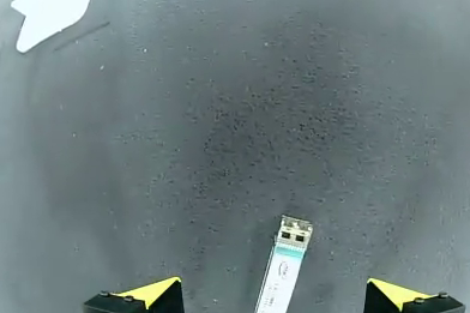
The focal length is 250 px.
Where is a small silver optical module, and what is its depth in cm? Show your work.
Position in the image: (294, 233)
Edges: (266, 269), (297, 279)
Apparent size = sqrt((297 - 266)^2 + (279 - 269)^2) = 33 px
Real size ≈ 1.4 cm
Depth = focal length * real size / apparent size = 250 * 1.4 / 33 = 10.6 cm
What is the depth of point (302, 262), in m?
0.109
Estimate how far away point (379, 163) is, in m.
0.109
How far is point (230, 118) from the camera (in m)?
0.106
